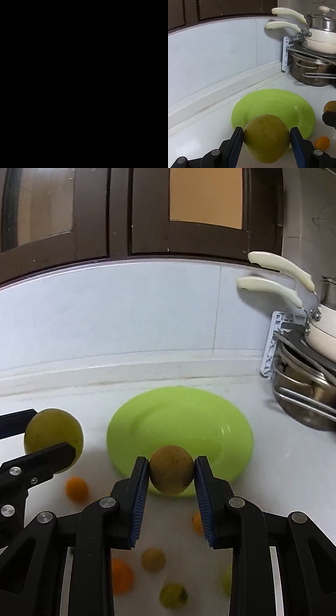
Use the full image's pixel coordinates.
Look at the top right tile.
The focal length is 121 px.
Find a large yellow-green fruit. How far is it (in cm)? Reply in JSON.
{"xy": [267, 138], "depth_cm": 10.2}
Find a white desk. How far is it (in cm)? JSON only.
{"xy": [199, 142], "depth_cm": 25.7}
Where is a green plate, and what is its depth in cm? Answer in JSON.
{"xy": [268, 103], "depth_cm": 37.0}
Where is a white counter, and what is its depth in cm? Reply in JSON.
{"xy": [189, 142], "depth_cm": 25.3}
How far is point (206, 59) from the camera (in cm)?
30.1
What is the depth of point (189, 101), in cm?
31.1
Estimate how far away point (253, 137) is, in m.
0.105
